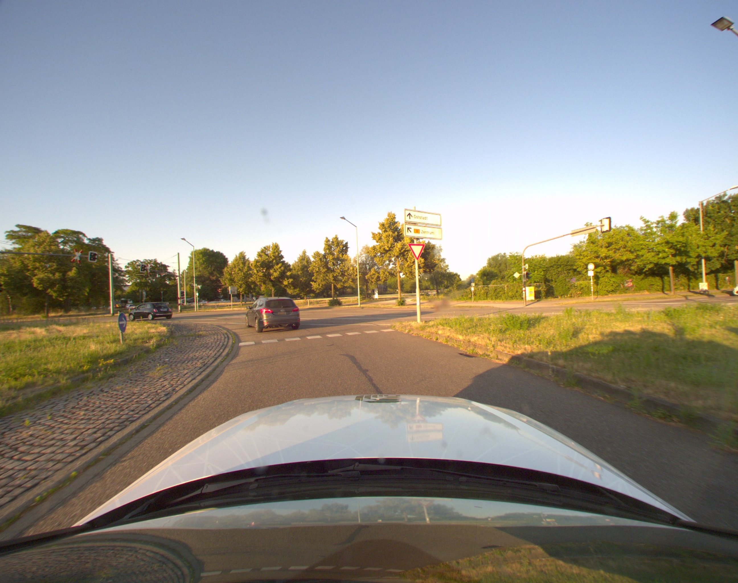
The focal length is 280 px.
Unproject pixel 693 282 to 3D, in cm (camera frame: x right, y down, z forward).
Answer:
(4051, -96, 3506)

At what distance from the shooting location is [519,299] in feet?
98.9

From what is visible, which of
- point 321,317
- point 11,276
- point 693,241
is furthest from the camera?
point 11,276

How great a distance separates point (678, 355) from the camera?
15.6ft

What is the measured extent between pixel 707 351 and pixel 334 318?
16133mm

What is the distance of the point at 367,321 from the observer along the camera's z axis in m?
15.3

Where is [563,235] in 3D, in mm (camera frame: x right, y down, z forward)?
(14552, -4086, 21200)

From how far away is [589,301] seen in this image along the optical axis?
24.3m

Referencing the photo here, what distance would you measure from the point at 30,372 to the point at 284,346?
489cm

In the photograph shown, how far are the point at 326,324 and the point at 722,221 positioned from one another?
46.0 metres

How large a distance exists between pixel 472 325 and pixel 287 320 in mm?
7003

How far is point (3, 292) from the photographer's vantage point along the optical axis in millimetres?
19583

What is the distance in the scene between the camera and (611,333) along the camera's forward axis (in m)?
7.21

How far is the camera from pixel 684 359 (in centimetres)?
444

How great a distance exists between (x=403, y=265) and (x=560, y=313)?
2221cm

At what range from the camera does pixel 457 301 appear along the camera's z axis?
109 feet

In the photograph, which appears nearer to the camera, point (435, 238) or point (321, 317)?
point (435, 238)

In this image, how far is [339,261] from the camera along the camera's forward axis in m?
39.4

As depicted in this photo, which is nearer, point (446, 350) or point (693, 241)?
point (446, 350)

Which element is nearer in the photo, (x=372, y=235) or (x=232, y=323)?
(x=232, y=323)

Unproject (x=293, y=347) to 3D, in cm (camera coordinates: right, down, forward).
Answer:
(-236, 167, 811)

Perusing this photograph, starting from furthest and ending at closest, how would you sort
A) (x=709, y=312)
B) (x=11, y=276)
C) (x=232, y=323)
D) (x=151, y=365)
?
1. (x=11, y=276)
2. (x=232, y=323)
3. (x=709, y=312)
4. (x=151, y=365)

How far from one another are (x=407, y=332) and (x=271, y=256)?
33.7m
